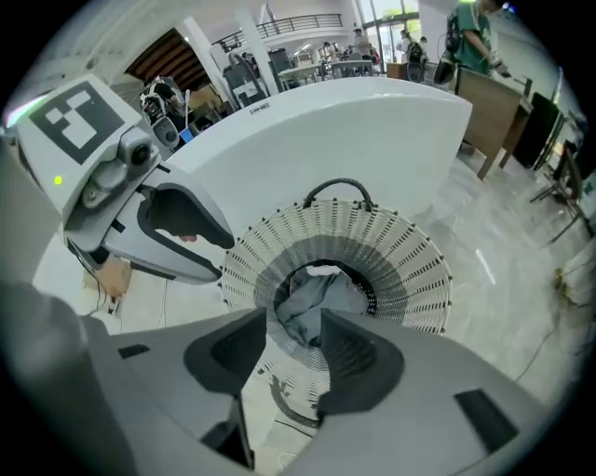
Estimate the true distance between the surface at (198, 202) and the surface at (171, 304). 118.2 centimeters
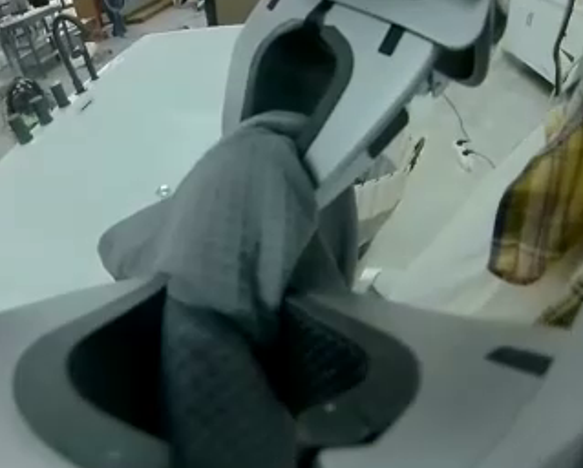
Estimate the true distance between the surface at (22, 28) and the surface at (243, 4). 248.1 centimeters
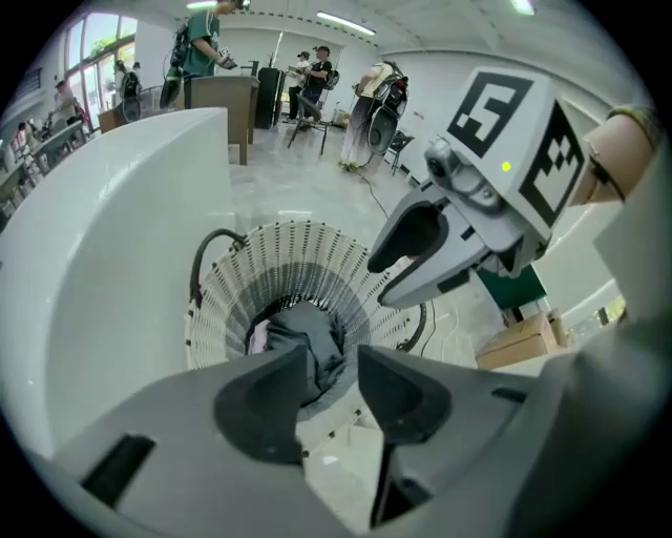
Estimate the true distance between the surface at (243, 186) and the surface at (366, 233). 97.9 centimeters
